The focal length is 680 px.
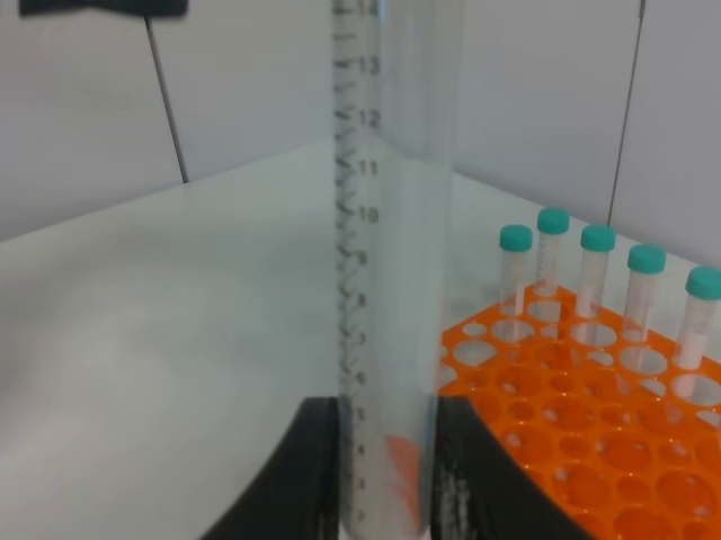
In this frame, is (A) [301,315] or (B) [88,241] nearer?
(A) [301,315]

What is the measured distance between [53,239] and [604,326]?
0.56m

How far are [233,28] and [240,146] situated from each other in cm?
14.6

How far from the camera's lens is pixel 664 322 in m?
0.56

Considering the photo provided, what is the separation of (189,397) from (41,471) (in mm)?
107

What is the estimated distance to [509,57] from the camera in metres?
0.76

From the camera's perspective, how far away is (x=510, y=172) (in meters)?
0.83

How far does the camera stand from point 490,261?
0.67 meters

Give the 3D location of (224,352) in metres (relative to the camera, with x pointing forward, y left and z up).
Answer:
(0.555, 0.112, -0.066)

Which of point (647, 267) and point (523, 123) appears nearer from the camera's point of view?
point (647, 267)

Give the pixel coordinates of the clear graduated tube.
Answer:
[389, 225]

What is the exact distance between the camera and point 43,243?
2.391ft

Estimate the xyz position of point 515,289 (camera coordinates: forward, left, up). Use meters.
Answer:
(0.486, -0.108, -0.013)

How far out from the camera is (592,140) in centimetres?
71.5

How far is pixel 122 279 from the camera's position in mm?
659

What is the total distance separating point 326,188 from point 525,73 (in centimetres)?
25.9

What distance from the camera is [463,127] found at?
0.87 metres

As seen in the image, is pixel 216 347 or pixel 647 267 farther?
pixel 216 347
